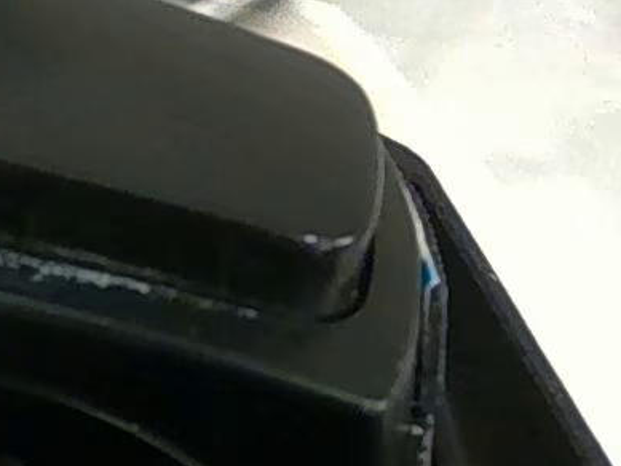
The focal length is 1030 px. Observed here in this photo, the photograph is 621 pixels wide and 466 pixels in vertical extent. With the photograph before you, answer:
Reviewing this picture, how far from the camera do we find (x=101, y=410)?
6.6 centimetres

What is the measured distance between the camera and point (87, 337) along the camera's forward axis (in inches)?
2.46

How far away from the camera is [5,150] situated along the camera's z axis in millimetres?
63

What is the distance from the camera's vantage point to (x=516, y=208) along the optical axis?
2.034 feet

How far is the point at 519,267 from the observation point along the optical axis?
0.610m

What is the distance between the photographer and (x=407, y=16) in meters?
0.641

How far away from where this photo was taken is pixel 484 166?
2.067ft

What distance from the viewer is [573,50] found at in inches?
22.40
